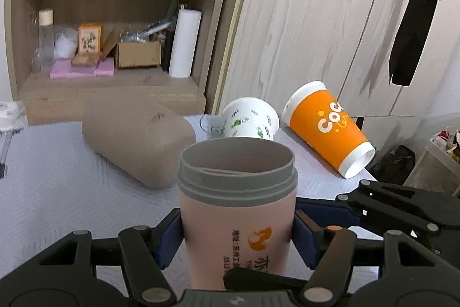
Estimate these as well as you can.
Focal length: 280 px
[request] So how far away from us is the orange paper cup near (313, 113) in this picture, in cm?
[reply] 37.7 cm from the camera.
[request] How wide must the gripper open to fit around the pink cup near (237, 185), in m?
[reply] Maybe 0.051 m.
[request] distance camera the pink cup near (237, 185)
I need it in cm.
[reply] 10.7 cm or so.
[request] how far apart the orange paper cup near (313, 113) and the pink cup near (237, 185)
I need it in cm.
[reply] They're about 29.8 cm apart.
